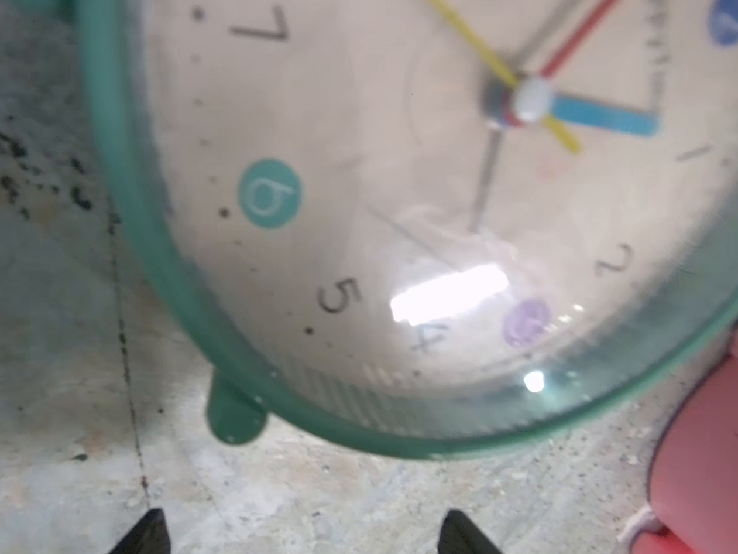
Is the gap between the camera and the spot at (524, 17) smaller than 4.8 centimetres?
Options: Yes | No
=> No
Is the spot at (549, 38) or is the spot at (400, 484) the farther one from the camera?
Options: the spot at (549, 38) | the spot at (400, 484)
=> the spot at (400, 484)
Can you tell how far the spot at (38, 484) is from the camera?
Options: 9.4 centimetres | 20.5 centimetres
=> 9.4 centimetres
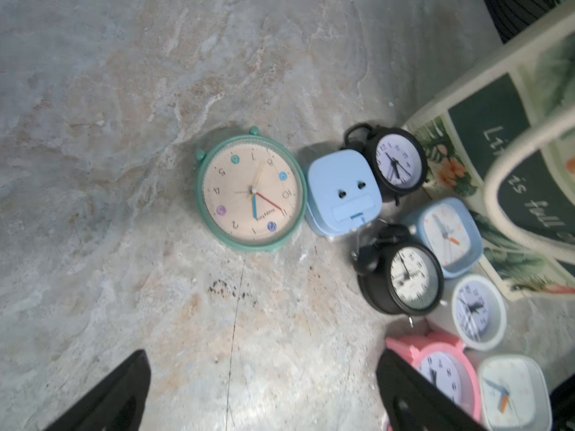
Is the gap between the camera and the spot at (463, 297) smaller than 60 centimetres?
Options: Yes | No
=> Yes
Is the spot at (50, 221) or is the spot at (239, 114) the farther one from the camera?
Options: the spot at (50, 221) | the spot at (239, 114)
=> the spot at (239, 114)
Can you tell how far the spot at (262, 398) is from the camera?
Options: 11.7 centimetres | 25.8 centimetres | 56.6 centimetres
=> 25.8 centimetres
